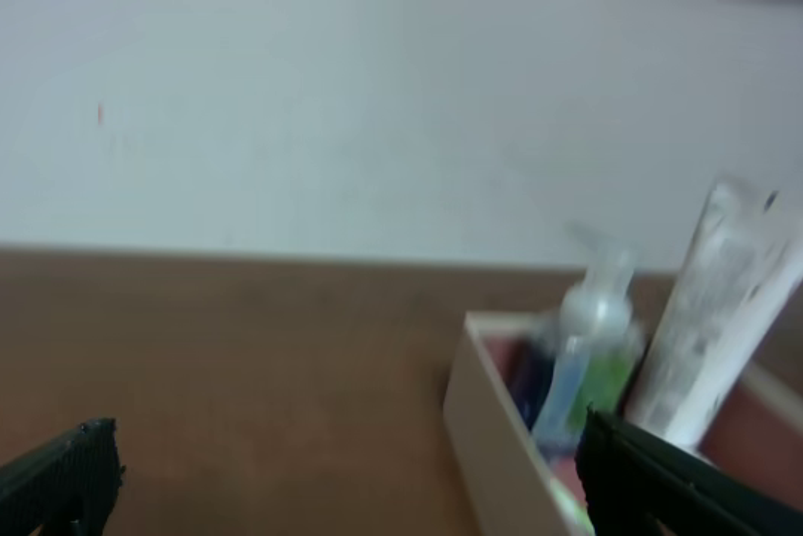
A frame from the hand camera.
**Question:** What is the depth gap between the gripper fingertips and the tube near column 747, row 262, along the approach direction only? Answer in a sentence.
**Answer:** The forward distance from the fingertips along the gripper's axis to the tube near column 747, row 262 is 186 mm.

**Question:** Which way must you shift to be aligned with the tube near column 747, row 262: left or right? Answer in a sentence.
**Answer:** To grasp the tube near column 747, row 262, the jaws have to slide right.

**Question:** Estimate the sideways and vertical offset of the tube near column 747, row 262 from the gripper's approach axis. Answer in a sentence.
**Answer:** To center the tube near column 747, row 262 on the tool axis, the gripper moves 241 mm to the right and 49 mm down.

